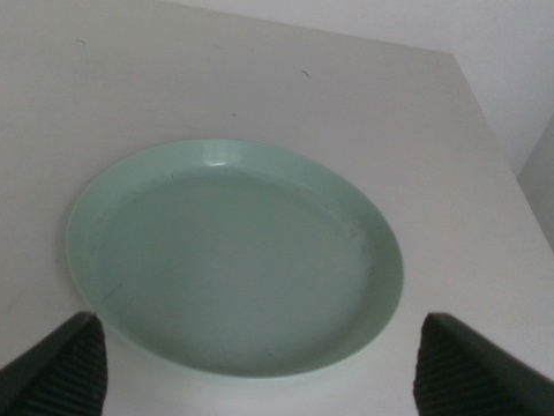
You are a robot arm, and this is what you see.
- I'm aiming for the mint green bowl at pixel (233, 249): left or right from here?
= left
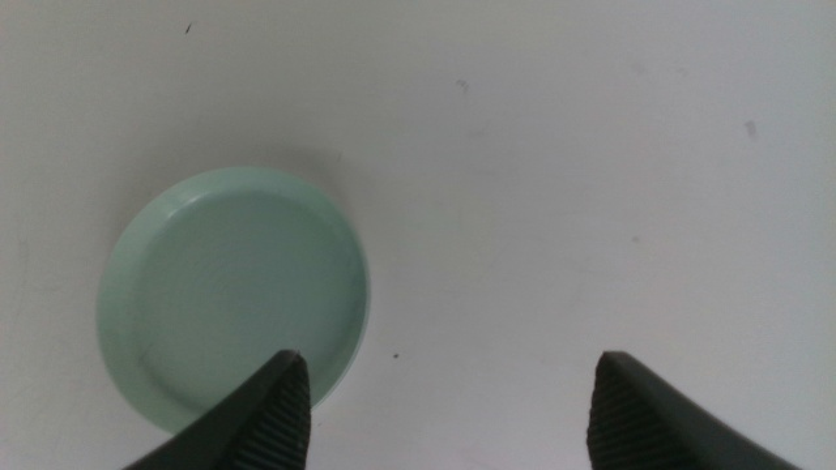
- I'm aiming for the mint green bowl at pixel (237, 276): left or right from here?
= left
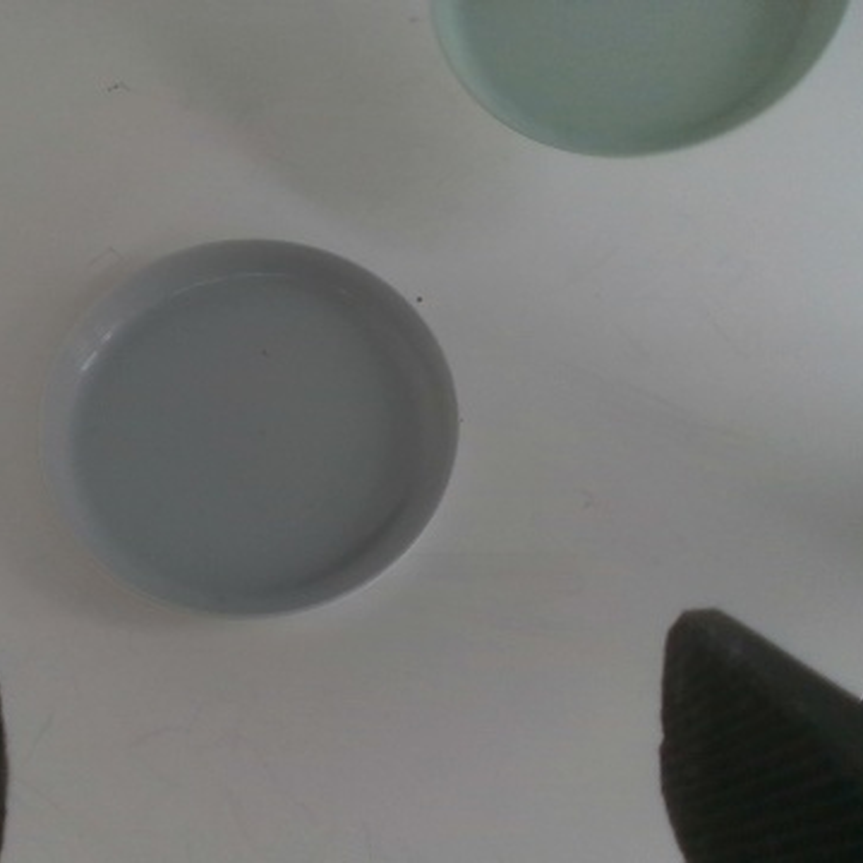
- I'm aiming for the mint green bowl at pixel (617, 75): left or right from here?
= right
